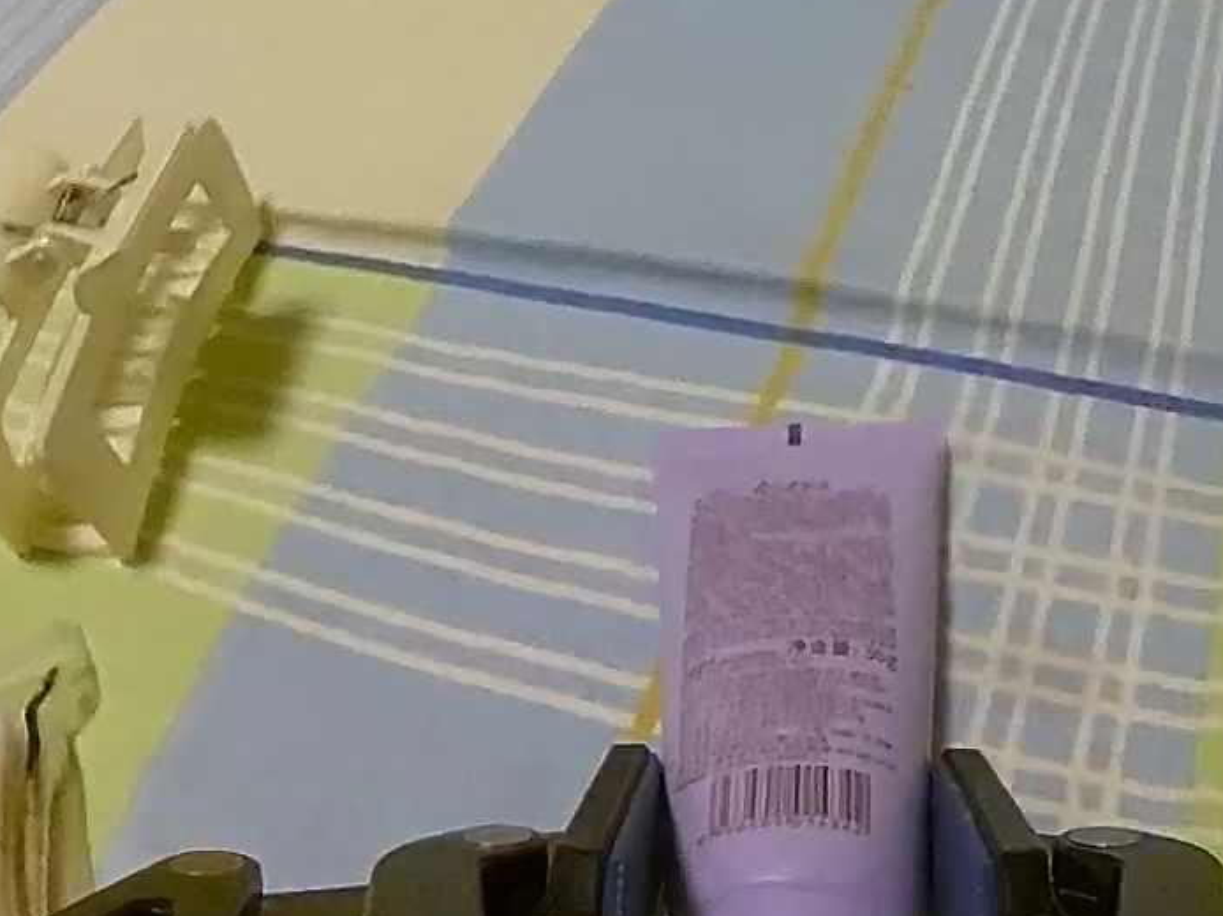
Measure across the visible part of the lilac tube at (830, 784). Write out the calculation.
Physical span ≈ 2.6 cm
Edges: (670, 784), (922, 784)
Span in pixels = 922 - 670 = 252 px
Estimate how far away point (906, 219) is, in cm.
23.4
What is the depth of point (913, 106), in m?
0.254
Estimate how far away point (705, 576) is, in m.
0.151
